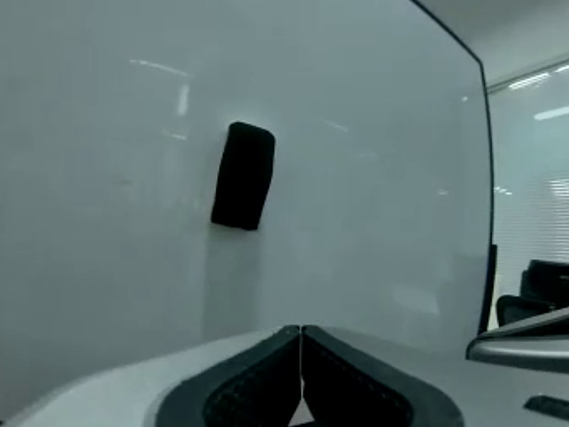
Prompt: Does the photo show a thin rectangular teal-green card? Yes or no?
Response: no

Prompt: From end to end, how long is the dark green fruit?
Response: I can't tell, because I don't see any dark green fruit.

Prompt: Locate the eraser with one point.
Response: column 245, row 178

